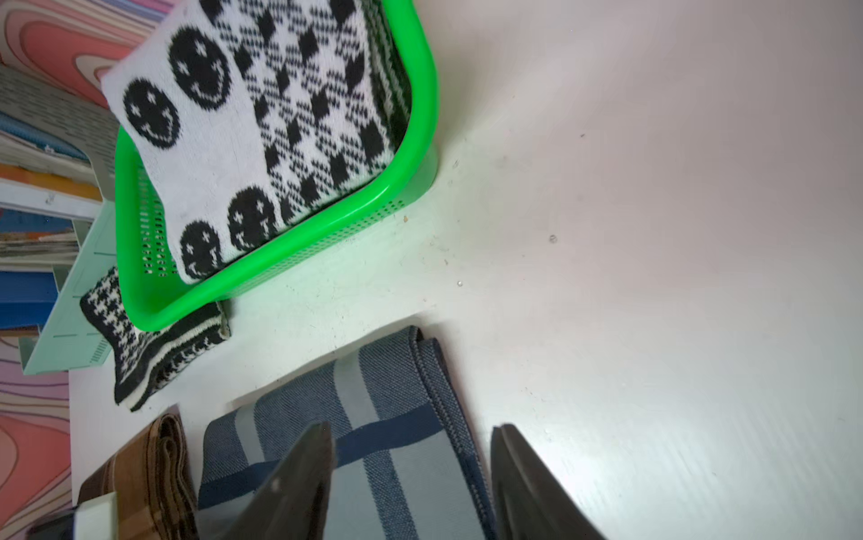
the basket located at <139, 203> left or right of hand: left
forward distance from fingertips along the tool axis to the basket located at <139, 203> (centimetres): 28
